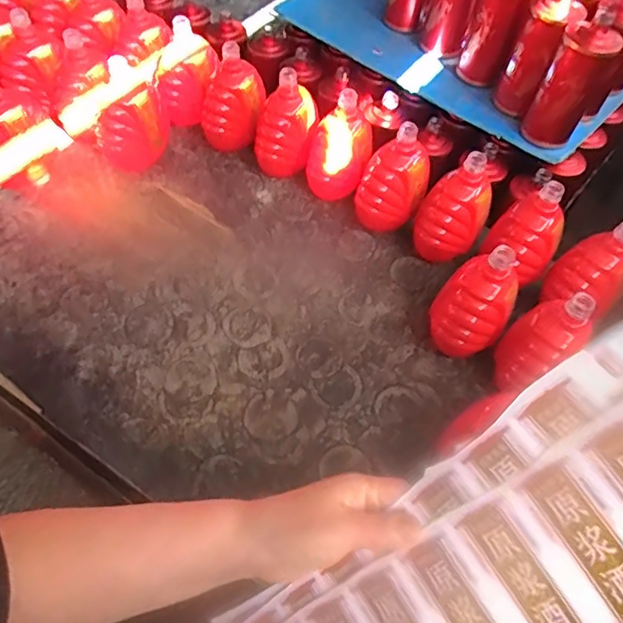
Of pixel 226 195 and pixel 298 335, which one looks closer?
pixel 298 335

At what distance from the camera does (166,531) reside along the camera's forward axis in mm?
372

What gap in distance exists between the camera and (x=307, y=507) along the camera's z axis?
368 mm

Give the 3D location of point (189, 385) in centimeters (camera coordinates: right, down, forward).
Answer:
(-16.0, 9.7, 68.9)

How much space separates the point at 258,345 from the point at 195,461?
17.6cm

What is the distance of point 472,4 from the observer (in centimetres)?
94.6

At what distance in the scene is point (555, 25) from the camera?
78.6 cm

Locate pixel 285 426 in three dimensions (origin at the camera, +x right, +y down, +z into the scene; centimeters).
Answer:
(-3.2, 14.5, 66.4)

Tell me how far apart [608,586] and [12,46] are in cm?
108.5

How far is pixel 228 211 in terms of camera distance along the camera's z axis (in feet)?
2.84

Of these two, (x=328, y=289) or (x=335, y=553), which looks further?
(x=328, y=289)

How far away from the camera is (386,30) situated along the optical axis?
105.6cm

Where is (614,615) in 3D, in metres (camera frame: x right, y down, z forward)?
(0.167, 0.167, 0.291)

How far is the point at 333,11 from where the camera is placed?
3.576ft

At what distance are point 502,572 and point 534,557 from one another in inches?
0.93

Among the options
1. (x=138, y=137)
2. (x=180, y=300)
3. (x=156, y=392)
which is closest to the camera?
(x=156, y=392)

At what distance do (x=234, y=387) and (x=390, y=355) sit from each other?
21.7 centimetres

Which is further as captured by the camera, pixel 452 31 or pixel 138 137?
pixel 452 31

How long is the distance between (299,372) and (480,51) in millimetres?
657

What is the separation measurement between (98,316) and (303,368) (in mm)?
298

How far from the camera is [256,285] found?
781mm

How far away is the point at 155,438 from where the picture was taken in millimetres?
647

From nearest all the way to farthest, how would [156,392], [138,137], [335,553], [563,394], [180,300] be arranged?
[563,394]
[335,553]
[156,392]
[180,300]
[138,137]
